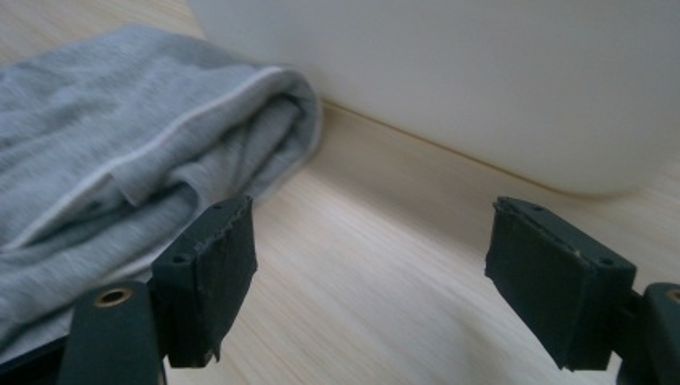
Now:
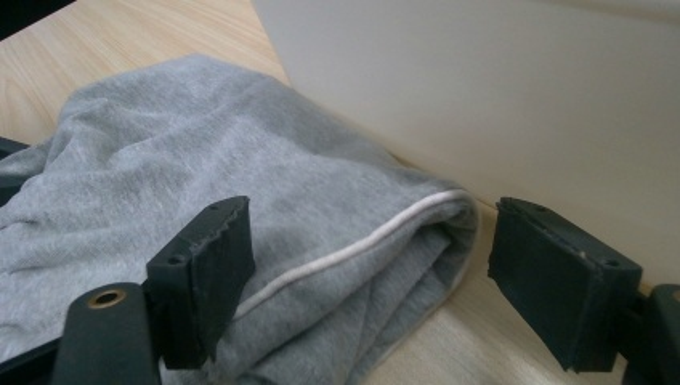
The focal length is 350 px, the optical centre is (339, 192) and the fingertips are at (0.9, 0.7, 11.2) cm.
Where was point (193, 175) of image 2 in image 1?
[121, 103]
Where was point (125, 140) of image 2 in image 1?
[61, 83]
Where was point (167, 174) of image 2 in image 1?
[100, 104]
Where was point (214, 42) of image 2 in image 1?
[148, 17]
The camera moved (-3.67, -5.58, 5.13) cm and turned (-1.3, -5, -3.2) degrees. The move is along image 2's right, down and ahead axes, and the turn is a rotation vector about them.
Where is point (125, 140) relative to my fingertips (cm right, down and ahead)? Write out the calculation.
Match in image 1: (61, 83)
Lens distortion: small
Corrected for the turn = (61, 83) rotated by (1.3, 5, 3.2) degrees = (112, 67)
Parallax in y = 67 - 140 = -73 px
Pixels from centre = 67 - 192 = -125 px
Depth = (focal length * move down - pixels from centre * move ahead) / parallax = (350 * (-5.58) - (-125) * 5.13) / (-73) = (-1953 - (-641.25)) / (-73) = -1311.75 / (-73) = 18.0 cm
Right of the camera = (x - centre x) * depth / focal length = (125 - 339) * 18.0 / 350 = -11.0 cm
Down from the camera = (y - centre y) * depth / focal length = (140 - 192) * 18.0 / 350 = -2.7 cm
From the fingertips = (right, down, depth) - fingertips = (-11.0, -2.7, 18.0) - (0.9, 0.7, 11.2) = (-11.9, -3.4, 6.8) cm
Between the fingers? no
